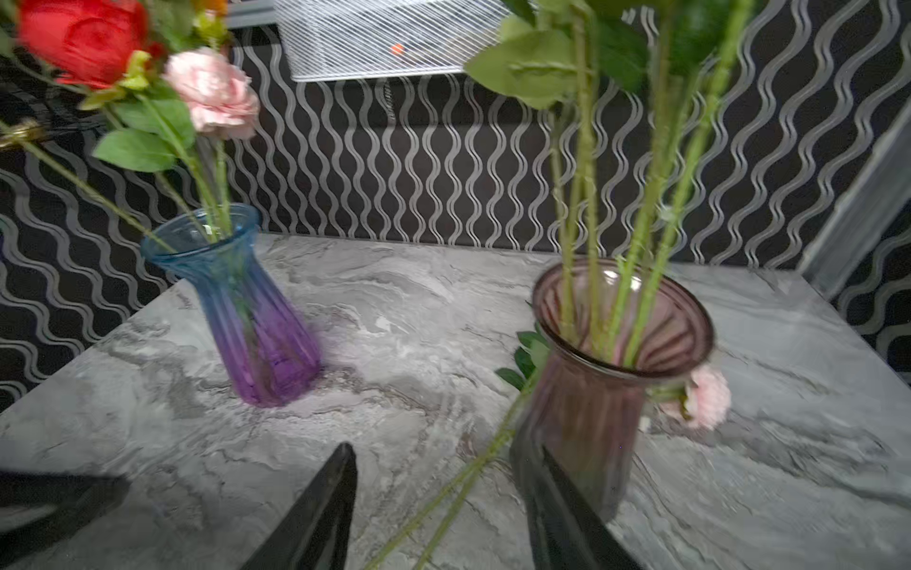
Measured against the brown vase seen at (x=583, y=412), the mauve vase seen at (x=264, y=341) falls to the left in the image.
If the pale pink flower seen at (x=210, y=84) were picked up and set down at the brown vase seen at (x=583, y=412), it would have traveled across the image to the right.
Pushing the brown vase seen at (x=583, y=412) to the mauve vase seen at (x=264, y=341) moves it, in depth from the camera, farther
Along the image's vertical axis, the pale pink flower is displaced from the mauve vase seen at (x=264, y=341) in this direction: up.
Vertical direction in the photo, the brown vase seen at (x=583, y=412) to the pale pink flower: up.
